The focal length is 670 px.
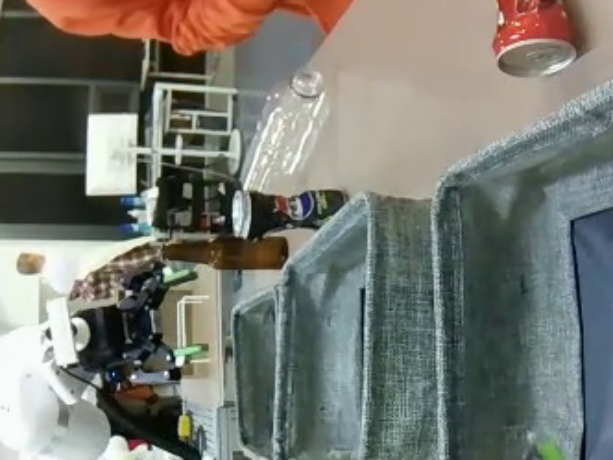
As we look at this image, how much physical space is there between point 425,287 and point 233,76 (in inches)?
206.86

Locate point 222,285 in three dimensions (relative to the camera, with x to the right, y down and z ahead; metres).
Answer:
(-0.305, 0.199, 2.409)

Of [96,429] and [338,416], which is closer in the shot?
[338,416]

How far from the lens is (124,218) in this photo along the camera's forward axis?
18.070ft

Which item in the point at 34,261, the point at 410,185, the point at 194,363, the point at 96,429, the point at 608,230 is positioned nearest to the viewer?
the point at 608,230

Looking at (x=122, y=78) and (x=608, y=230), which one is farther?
(x=122, y=78)

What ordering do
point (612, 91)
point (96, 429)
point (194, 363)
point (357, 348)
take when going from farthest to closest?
point (194, 363) > point (96, 429) > point (357, 348) > point (612, 91)

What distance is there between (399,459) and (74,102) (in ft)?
18.59

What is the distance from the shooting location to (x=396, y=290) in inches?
17.84

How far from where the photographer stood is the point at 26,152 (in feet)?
17.61

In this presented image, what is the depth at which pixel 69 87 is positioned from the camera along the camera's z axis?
5.54 meters

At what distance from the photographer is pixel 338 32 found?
0.83 m

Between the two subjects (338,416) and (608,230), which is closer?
(608,230)

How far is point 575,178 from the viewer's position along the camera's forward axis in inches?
14.88

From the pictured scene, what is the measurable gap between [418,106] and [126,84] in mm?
5477

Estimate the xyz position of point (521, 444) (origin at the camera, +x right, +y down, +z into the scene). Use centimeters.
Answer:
(13.8, 13.6, 39.9)

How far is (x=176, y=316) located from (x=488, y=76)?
7.439ft

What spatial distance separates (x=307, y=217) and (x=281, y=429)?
243mm

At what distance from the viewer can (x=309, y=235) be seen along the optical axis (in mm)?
923

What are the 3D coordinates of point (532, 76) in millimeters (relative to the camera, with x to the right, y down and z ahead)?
(151, -105, 425)

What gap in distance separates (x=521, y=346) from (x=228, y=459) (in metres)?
1.98

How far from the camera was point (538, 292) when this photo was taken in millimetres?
410

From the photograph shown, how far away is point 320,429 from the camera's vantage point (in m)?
0.70
